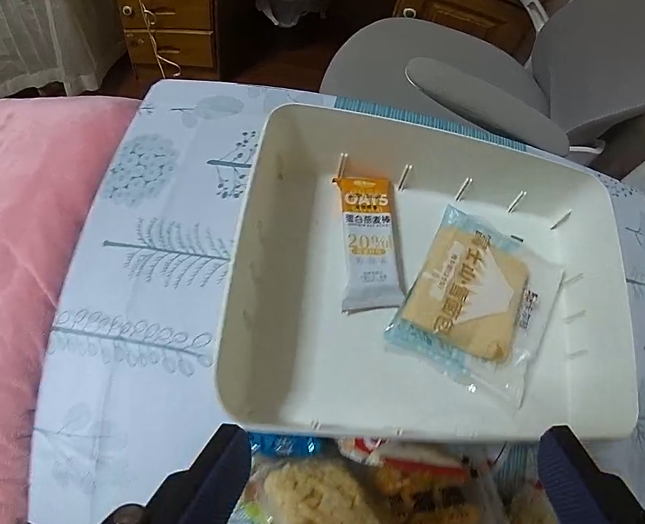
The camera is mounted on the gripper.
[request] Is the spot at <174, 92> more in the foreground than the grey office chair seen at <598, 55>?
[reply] Yep.
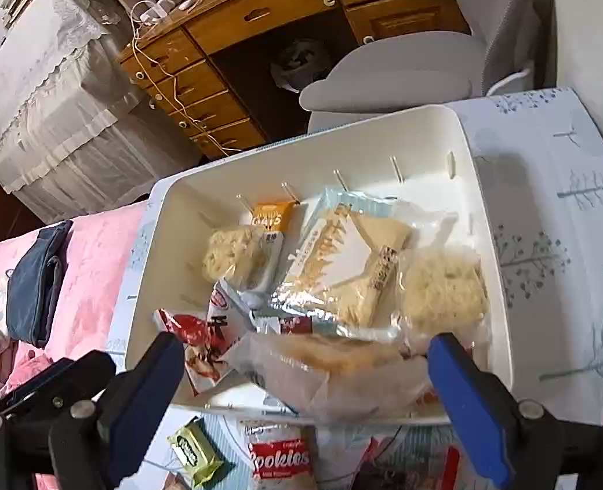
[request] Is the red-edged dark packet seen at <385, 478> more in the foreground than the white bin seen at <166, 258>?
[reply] Yep.
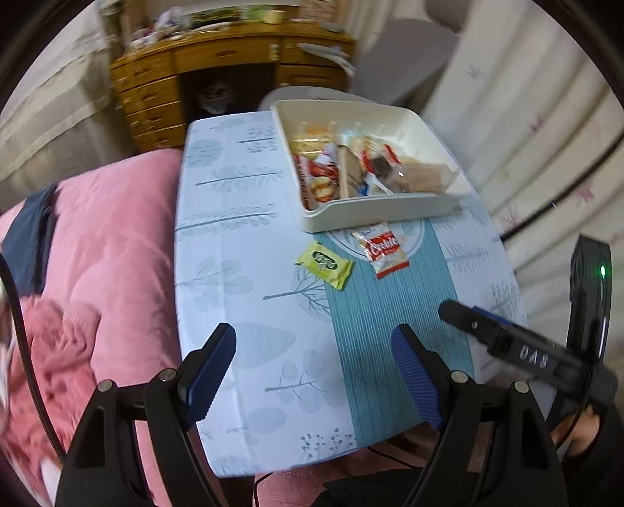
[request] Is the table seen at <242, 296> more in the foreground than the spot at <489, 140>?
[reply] Yep.
